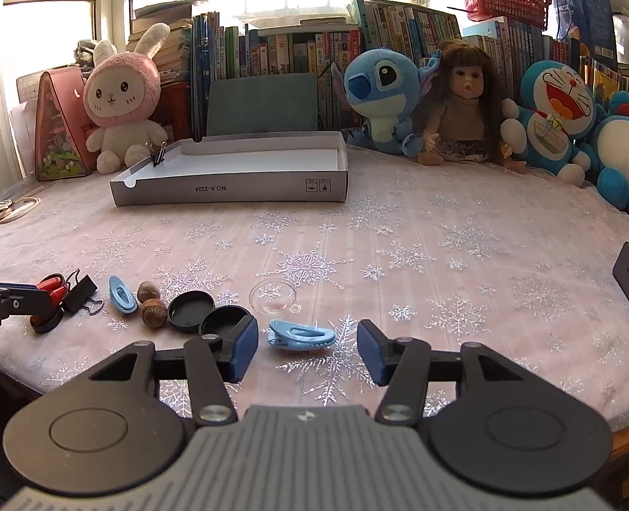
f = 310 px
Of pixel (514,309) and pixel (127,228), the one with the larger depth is pixel (127,228).
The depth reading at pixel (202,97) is 0.57m.
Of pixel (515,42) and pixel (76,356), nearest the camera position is pixel (76,356).
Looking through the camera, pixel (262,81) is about 0.53m away.
